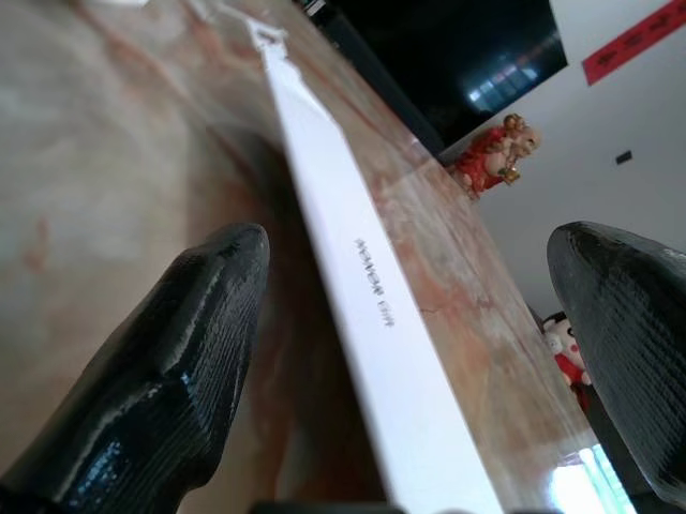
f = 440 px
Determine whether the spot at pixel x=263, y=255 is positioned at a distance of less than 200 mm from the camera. yes
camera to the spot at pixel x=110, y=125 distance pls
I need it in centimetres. It's roughly 15.4 cm from the lens.
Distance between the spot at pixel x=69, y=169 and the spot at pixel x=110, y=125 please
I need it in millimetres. Roughly 31 mm.
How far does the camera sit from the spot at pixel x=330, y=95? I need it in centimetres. I'd estimate 42.5 cm.
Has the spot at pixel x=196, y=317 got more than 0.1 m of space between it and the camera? no
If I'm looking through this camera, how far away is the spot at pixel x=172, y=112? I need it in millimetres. The camera is 188 mm from the spot at pixel x=172, y=112.
